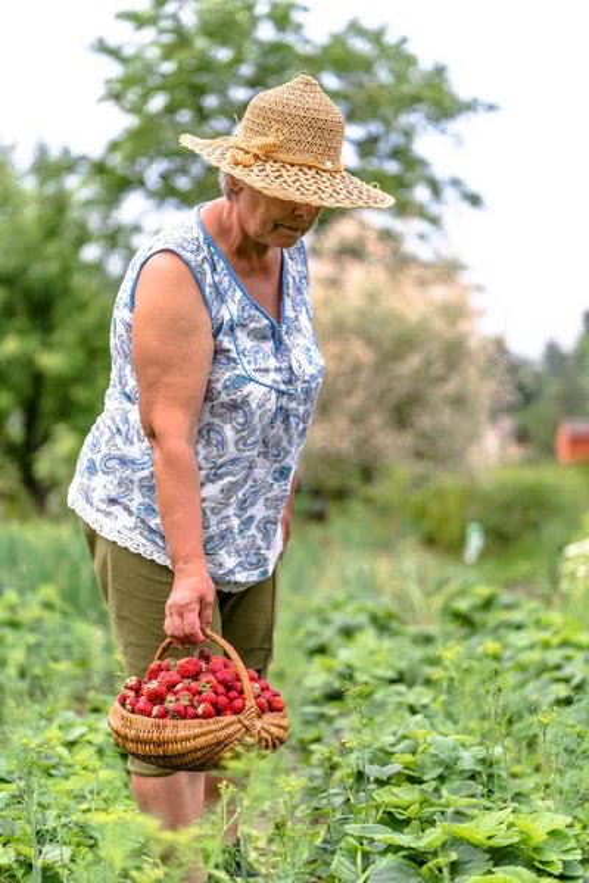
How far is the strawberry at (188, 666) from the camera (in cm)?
469.4
